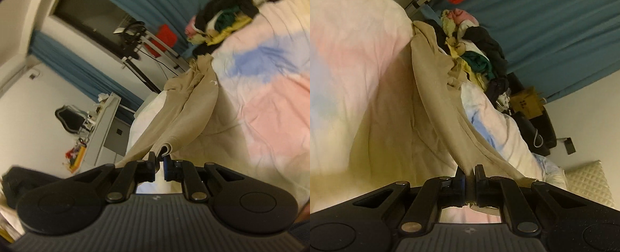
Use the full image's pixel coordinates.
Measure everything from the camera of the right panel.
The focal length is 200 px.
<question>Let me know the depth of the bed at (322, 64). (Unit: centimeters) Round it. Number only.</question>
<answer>28</answer>
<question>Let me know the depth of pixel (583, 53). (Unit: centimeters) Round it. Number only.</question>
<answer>168</answer>
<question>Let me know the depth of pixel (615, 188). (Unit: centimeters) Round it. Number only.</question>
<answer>131</answer>
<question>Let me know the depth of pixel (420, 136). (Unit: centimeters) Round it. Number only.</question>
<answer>43</answer>
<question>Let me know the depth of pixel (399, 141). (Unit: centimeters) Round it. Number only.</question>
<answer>38</answer>
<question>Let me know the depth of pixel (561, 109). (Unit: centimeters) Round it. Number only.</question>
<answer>207</answer>
